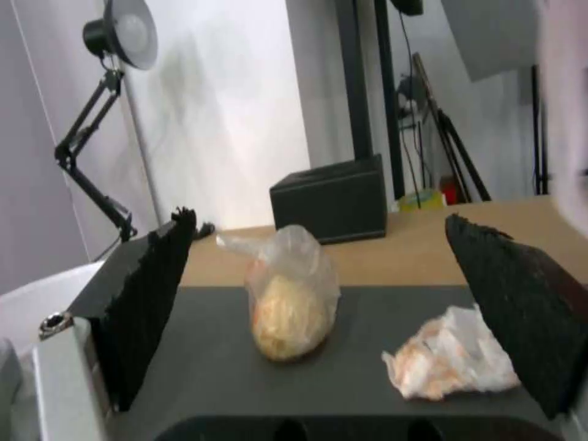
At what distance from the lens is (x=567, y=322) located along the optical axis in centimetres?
7.0

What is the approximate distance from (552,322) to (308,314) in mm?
216

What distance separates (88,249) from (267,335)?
1116 mm

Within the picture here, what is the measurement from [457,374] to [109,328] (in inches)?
9.00

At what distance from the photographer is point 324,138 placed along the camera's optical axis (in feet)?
2.558

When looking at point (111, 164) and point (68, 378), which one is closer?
point (68, 378)

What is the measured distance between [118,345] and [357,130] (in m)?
0.732

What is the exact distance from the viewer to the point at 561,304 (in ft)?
0.235

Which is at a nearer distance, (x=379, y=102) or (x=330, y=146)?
(x=330, y=146)

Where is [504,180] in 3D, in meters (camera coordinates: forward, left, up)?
(2.320, -1.650, 0.237)

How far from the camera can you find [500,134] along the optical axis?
2.258 m

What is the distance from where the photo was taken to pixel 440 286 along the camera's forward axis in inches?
12.45

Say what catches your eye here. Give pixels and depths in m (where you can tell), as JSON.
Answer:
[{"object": "clear bag", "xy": [291, 305]}, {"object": "tissue", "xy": [453, 361], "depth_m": 0.221}]

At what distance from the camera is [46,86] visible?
3.195 feet

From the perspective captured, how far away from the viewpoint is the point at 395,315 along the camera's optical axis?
295mm

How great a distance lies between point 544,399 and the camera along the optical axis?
3.03 inches

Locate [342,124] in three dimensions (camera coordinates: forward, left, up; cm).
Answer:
(87.0, -13.8, 21.1)

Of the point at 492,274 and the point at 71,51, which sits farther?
the point at 71,51
